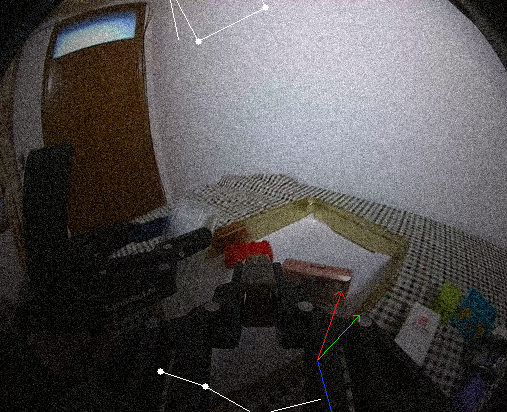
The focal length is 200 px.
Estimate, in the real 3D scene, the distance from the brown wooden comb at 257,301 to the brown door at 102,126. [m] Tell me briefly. Around 1.215 m.
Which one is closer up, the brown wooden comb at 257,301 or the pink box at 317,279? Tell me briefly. the brown wooden comb
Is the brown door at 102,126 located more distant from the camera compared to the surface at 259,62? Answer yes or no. Yes
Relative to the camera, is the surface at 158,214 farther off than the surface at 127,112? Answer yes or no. No
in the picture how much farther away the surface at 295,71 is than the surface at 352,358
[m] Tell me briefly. Looks like 0.311 m.
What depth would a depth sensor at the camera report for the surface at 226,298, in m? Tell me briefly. That's 0.086 m.
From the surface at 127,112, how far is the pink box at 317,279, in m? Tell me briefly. Approximately 1.219 m.
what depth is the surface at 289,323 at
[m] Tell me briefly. Close to 0.070 m.
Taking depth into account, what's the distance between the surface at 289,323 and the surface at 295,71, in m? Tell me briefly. Somewhere around 0.495 m.
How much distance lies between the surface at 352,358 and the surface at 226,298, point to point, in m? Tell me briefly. It comes to 0.063 m.
